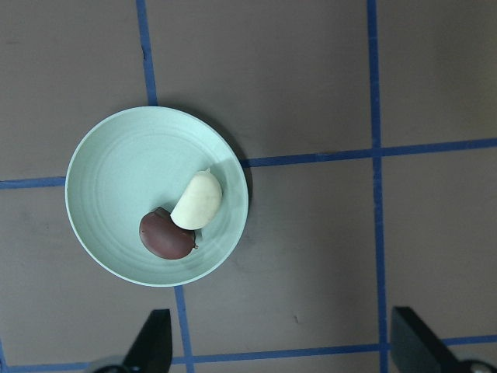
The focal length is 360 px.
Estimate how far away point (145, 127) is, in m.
0.398
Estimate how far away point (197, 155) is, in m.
0.405
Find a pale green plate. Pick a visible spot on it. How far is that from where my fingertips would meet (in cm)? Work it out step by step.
Where the fingertips would meet: pixel (278, 316), depth ≈ 16.0 cm
Pale green plate: pixel (133, 165), depth ≈ 40.8 cm
Ahead = object depth - fingertip depth = 40.8 - 16.0 = 24.8 cm
Right of the fingertips ≈ -14.6 cm
Down from the fingertips ≈ -8.2 cm
Distance = √(ahead² + right² + down²) = √(24.8² + (-14.6)² + (-8.2)²) = 29.9 cm
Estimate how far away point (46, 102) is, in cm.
40.2
